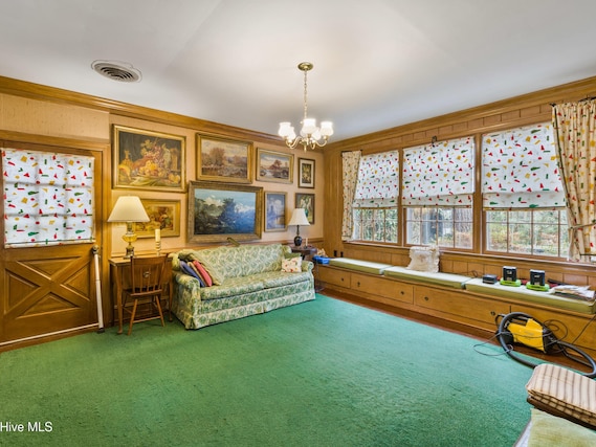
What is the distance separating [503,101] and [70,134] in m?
5.31

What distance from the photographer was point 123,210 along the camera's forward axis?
360 cm

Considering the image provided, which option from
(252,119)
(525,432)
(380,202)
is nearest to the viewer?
(525,432)

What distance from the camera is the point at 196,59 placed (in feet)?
9.21

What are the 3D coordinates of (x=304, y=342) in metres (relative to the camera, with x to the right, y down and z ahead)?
(0.07, 1.29, 3.31)

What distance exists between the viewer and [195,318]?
11.9 feet

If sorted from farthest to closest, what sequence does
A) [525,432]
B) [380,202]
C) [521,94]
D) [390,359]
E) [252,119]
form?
[380,202] > [252,119] > [521,94] > [390,359] > [525,432]

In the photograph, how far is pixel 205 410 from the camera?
217cm

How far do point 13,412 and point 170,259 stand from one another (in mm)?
2294

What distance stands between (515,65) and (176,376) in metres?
4.26

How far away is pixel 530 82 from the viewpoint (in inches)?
133

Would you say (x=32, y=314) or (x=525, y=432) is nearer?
(x=525, y=432)

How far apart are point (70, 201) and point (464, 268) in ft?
17.1

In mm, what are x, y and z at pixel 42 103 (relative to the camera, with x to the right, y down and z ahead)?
(-2881, -1357, 3404)

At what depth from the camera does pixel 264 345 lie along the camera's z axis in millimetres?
3219

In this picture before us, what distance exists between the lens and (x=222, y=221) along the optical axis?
16.2 ft

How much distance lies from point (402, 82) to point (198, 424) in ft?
11.9

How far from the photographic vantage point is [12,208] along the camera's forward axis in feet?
10.7

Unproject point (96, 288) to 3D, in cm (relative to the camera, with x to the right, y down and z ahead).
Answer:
(-244, 79, 368)

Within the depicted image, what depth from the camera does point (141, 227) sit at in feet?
13.5

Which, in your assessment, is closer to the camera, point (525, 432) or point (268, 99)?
point (525, 432)

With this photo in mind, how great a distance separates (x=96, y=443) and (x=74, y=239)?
8.37 feet
